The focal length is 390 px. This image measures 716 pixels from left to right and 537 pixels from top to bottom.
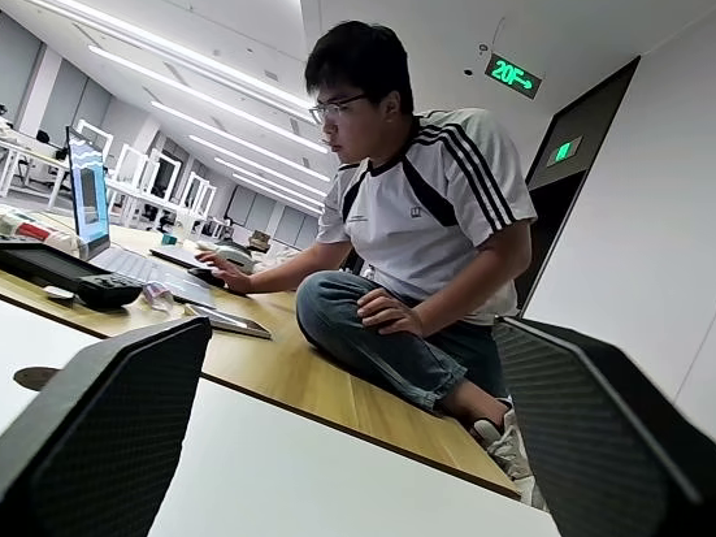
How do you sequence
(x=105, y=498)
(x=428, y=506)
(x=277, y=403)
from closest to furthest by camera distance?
(x=105, y=498)
(x=428, y=506)
(x=277, y=403)

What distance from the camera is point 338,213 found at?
112.2 centimetres

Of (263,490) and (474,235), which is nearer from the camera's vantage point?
(263,490)

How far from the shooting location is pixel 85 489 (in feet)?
0.188

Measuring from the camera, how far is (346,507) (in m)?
0.318

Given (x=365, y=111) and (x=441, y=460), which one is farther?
(x=365, y=111)

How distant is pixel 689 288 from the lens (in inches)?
51.32

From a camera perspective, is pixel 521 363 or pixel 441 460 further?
pixel 441 460

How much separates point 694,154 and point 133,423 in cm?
207.6

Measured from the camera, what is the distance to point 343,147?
90.3 cm

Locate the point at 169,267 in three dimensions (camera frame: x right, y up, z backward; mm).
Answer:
(-494, 2, -1040)

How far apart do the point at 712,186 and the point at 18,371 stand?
6.291 ft

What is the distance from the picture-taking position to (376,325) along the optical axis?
2.509 ft

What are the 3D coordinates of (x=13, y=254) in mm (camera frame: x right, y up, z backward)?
(-472, 19, -542)

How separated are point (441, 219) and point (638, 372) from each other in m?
0.865

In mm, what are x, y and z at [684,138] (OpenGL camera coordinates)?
(1342, 531, -1674)

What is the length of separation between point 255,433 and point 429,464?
24.8cm

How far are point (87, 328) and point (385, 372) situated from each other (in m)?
0.490

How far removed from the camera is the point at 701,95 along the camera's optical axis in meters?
1.694

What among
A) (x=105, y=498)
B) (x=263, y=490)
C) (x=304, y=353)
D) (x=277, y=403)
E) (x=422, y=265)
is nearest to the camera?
(x=105, y=498)

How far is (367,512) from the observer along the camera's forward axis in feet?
1.057

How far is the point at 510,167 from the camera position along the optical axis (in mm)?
851

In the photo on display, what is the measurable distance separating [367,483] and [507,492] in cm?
24.1
